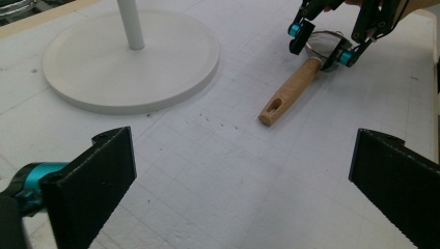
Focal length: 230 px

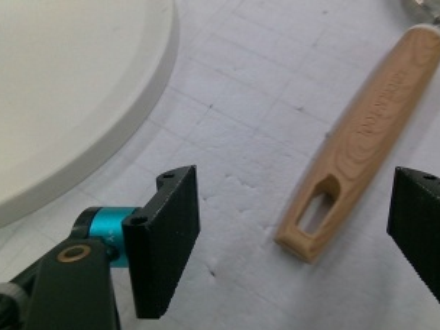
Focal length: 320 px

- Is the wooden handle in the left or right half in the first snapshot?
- Right
